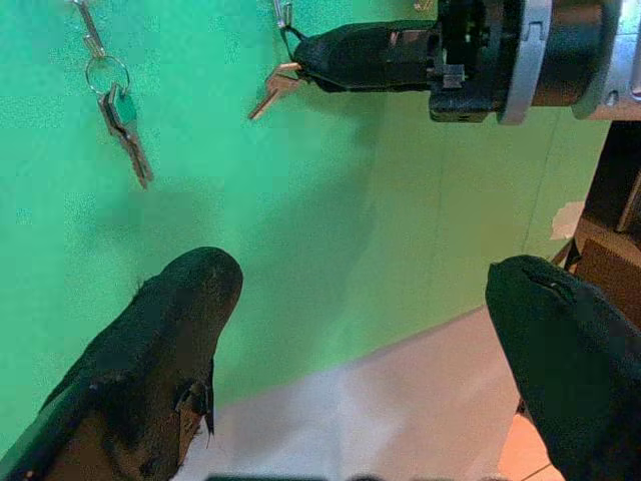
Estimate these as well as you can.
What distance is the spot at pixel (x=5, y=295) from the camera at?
about 238 mm

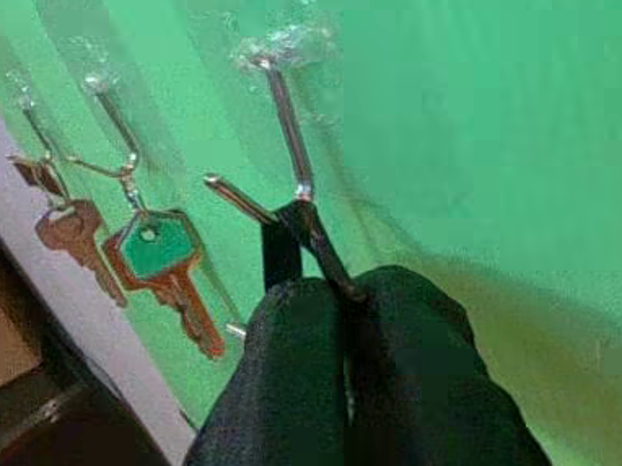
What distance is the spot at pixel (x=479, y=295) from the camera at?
about 103 mm

